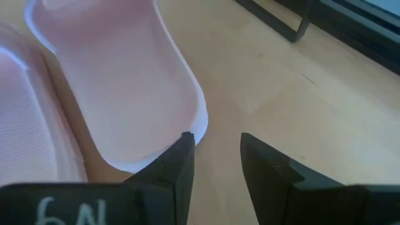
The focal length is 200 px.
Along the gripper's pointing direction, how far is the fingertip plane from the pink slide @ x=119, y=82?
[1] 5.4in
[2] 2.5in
[2] 2.5in
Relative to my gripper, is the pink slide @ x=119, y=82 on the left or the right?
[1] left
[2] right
[1] left
